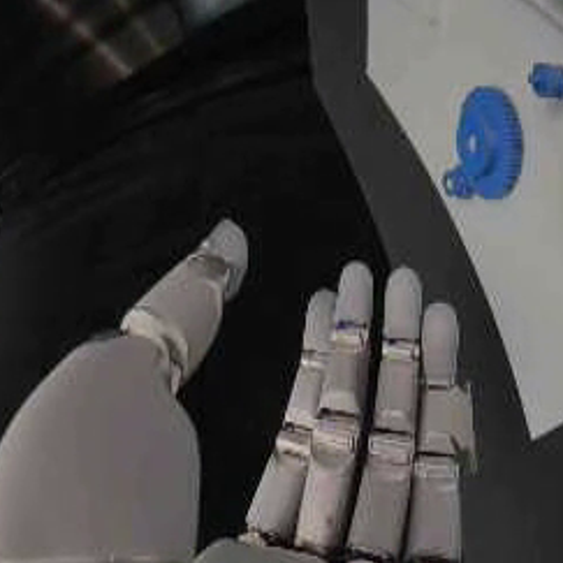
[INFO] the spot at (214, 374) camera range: 62.9 centimetres
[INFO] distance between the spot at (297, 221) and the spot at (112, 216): 63.1 centimetres
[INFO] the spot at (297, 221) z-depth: 81.4 centimetres
